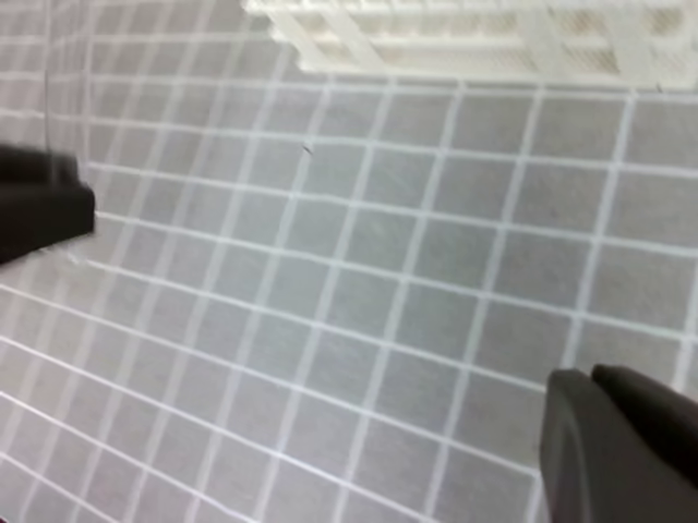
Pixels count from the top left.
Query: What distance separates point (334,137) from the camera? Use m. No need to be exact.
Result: ~0.43 m
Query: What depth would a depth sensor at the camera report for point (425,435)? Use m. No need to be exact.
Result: ~0.34 m
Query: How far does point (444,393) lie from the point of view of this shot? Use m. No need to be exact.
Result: ~0.34 m
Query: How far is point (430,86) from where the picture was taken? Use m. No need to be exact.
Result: ~0.40 m
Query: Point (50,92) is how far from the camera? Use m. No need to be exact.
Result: ~0.59 m
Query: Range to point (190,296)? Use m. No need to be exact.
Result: ~0.45 m
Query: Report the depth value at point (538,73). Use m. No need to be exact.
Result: ~0.36 m
